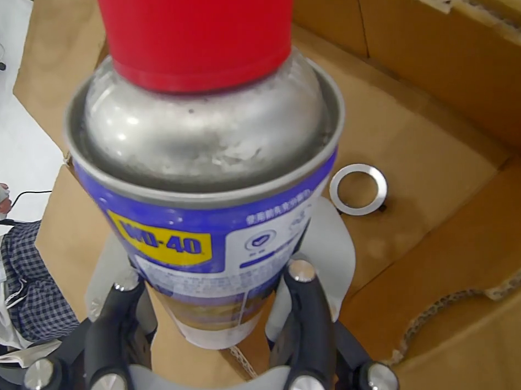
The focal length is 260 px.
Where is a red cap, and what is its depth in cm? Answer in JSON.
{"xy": [197, 11], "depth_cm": 3.8}
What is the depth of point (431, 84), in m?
0.192
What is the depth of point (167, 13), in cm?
3.8
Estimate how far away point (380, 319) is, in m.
0.184
